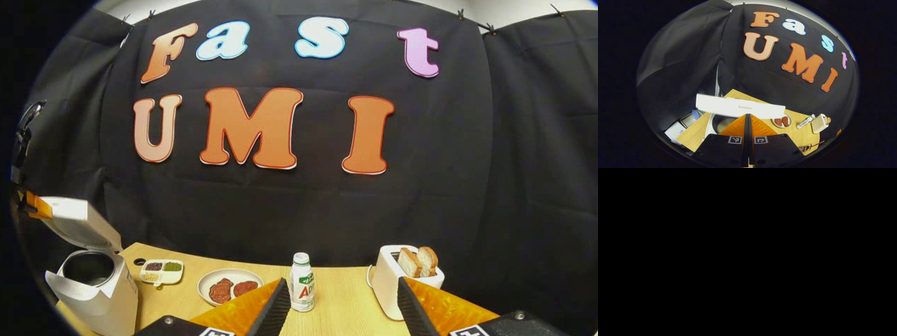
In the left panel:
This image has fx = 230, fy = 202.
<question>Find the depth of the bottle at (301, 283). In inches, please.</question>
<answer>About 18.1 in</answer>
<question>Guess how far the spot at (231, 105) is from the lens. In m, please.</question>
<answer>About 0.751 m</answer>
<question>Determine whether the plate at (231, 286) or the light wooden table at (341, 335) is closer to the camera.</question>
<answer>The light wooden table</answer>
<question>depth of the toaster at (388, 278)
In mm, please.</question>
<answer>About 456 mm</answer>
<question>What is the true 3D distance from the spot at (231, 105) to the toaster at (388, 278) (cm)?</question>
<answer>About 77.9 cm</answer>
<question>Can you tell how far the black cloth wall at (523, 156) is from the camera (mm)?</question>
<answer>About 516 mm</answer>
